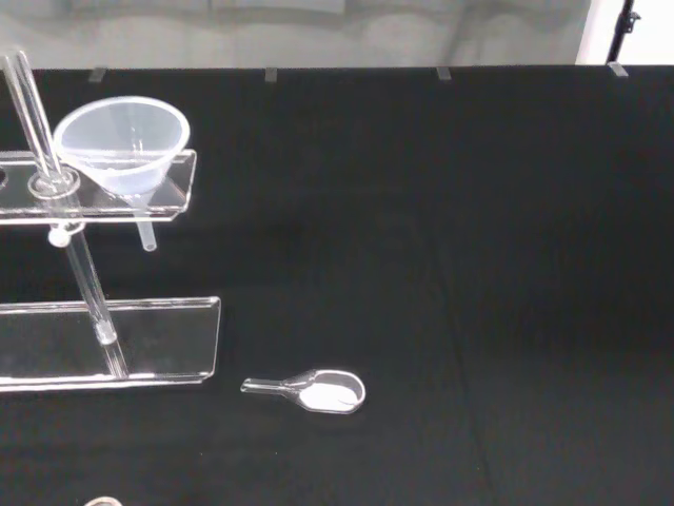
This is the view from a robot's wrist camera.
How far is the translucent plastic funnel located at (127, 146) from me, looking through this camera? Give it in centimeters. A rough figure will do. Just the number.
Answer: 48
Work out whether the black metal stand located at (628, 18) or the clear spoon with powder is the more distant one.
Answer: black metal stand
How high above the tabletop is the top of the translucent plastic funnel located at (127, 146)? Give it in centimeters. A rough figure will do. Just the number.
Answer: 22
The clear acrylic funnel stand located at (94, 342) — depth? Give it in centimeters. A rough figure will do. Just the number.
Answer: 60
